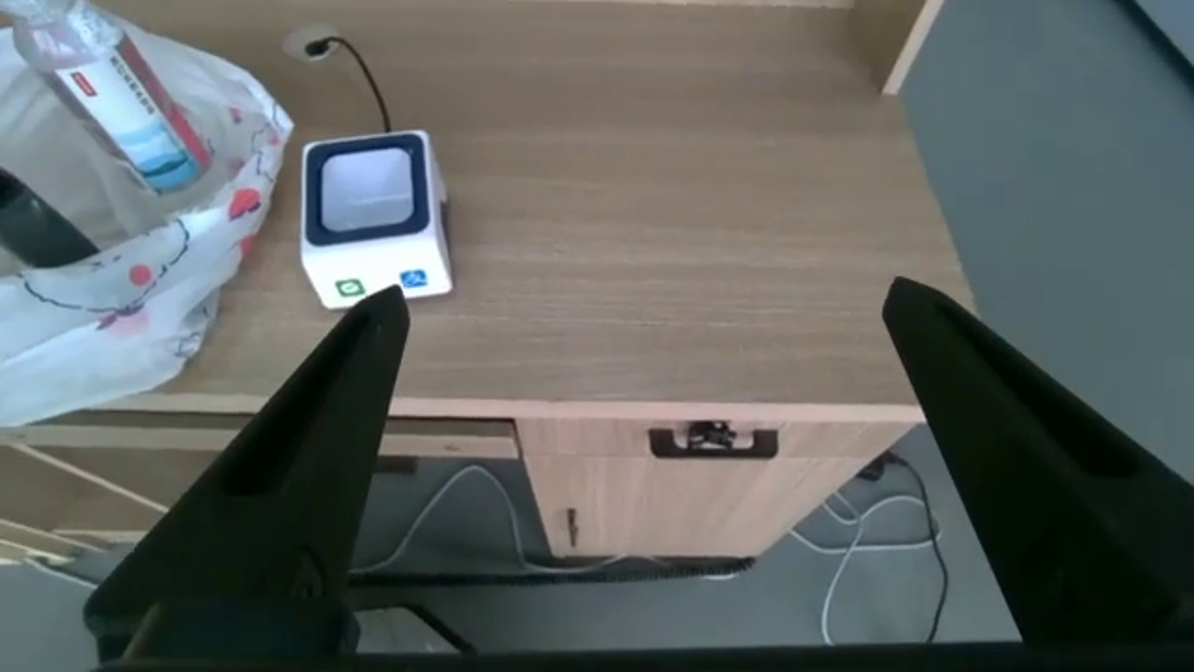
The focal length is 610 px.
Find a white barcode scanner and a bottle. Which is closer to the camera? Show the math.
White barcode scanner: at (375, 195), depth ≈ 43.1 cm
Bottle: at (71, 43), depth ≈ 36.1 cm
Compare the depths: 36.1 < 43.1
Answer: bottle
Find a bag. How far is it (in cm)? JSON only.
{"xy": [105, 318], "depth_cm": 38.0}
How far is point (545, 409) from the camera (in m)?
0.428
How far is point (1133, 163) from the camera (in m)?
1.665
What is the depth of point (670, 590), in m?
1.058
